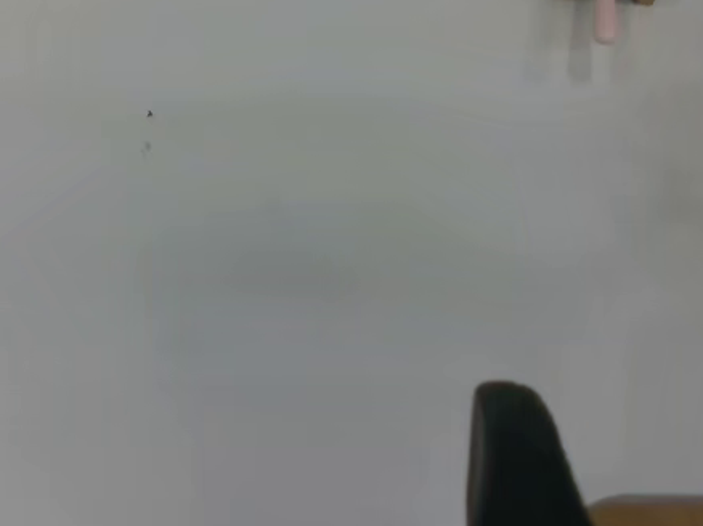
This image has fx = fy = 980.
Where along the depth axis is the point at (342, 12), counting from the camera in inches?
around 23.6 inches
For the log: distance between the point at (116, 345) and the point at (342, 12) in inches?
around 9.8 inches
please estimate depth for the point at (541, 520)
[inches]
around 3.7 inches
the point at (527, 69) further than 42 inches from cam
nope
Find the distance between the point at (464, 300) and the camera. [inches]
around 20.4 inches
Estimate the distance from the camera to the point at (161, 366). [inches]
around 19.6 inches
Depth reading at the point at (116, 345) in inches?
around 19.8 inches
Give me the range from the camera to the point at (42, 185). [inches]
around 21.3 inches
